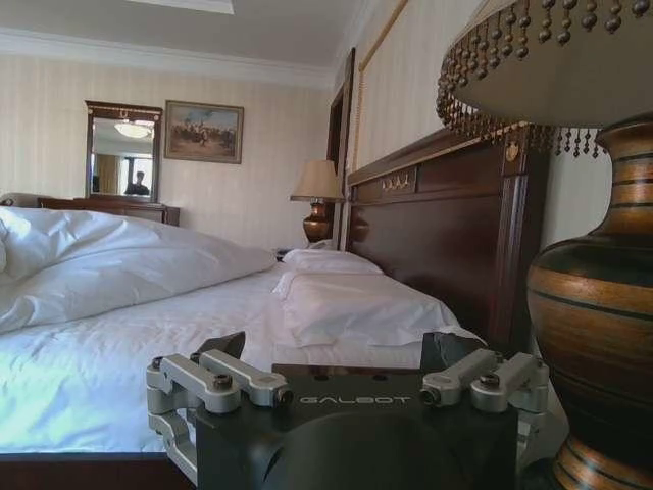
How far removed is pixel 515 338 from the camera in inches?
32.96

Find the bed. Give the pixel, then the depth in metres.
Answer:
[103,347], 0.845 metres

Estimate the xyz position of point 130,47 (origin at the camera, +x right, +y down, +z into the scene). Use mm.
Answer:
(-1919, -2004, 3978)

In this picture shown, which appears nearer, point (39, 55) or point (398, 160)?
point (398, 160)

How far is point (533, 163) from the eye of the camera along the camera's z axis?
2.675ft

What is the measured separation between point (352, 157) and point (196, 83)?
2.164m

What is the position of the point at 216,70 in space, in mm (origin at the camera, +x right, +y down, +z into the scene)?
(-1083, -1825, 4120)

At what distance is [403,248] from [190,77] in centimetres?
347.1

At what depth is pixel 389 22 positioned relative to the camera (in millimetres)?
2143

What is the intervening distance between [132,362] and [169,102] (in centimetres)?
386.7

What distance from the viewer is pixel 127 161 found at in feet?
13.296

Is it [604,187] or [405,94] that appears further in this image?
[405,94]

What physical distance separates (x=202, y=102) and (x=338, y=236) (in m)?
2.143

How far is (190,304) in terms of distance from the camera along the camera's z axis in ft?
4.109

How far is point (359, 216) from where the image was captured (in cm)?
244.1

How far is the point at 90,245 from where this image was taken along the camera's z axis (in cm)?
115.5

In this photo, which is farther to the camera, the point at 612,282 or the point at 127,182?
the point at 127,182

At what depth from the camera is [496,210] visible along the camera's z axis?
960mm
